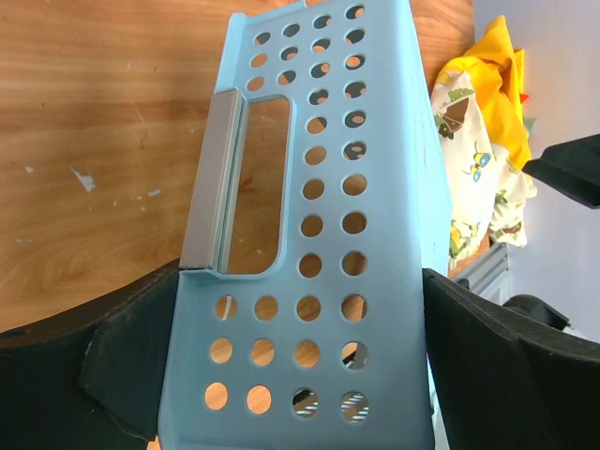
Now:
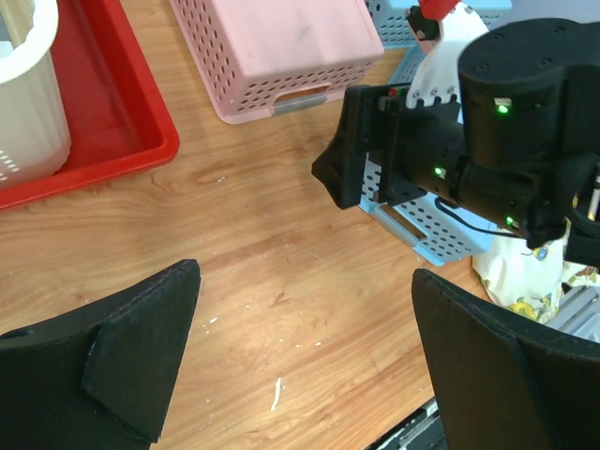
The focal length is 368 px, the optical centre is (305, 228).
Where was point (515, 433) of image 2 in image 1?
on the gripper
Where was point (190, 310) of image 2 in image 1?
on the gripper
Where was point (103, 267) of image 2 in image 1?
out of view
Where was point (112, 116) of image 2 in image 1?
out of view
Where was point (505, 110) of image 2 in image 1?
out of view
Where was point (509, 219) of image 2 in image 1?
moved
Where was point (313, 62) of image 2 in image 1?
out of view
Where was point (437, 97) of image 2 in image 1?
out of view
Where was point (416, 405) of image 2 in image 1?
hidden
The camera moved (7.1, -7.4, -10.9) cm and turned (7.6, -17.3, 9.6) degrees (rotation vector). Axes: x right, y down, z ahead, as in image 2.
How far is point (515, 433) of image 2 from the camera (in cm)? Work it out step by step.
Same point in image 1: it moves with the camera, so can't triangulate
Depth by eye ≈ 7.5 cm
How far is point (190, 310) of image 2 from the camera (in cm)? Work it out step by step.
Same point in image 1: it moves with the camera, so can't triangulate
Depth by eye ≈ 14.0 cm
